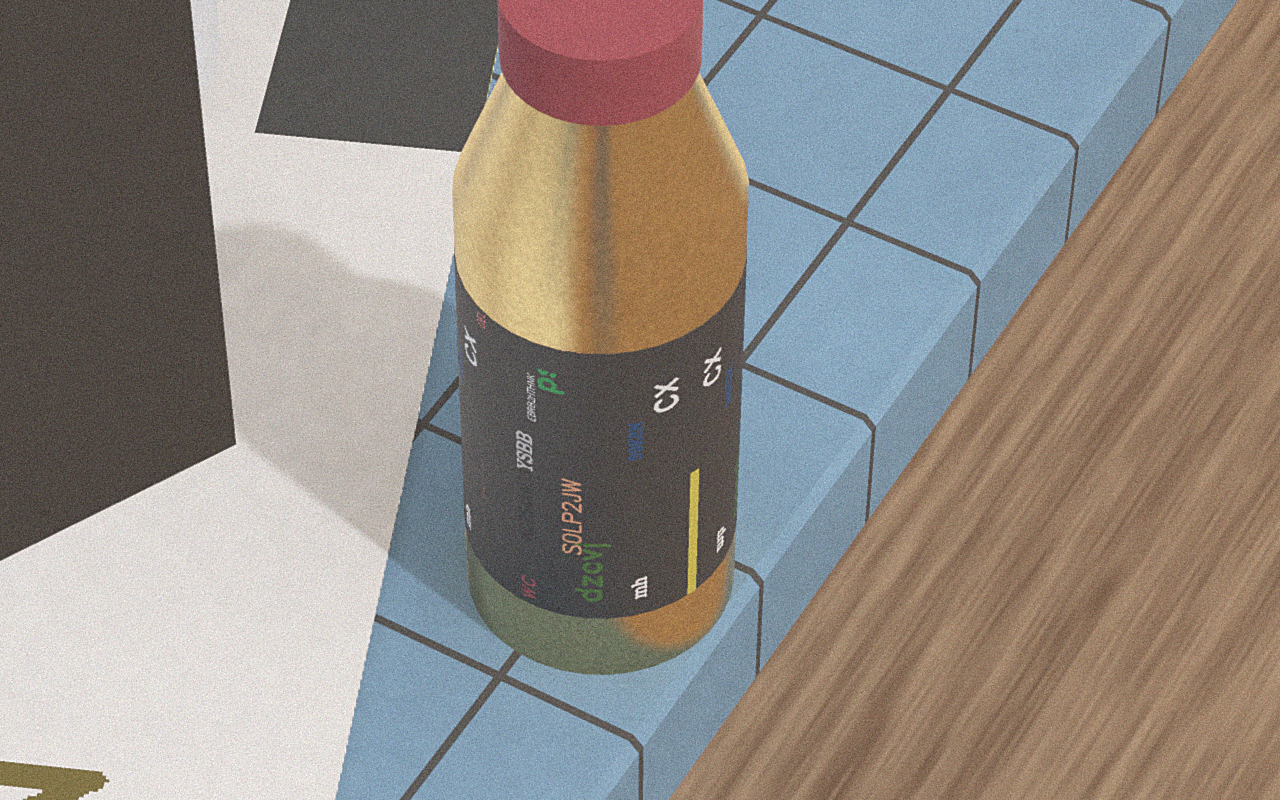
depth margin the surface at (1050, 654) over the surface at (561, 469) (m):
0.990
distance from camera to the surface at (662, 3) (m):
0.580
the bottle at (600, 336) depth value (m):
0.604
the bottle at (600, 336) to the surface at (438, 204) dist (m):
0.139
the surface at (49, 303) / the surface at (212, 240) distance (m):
0.023
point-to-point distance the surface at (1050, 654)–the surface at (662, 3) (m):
1.062
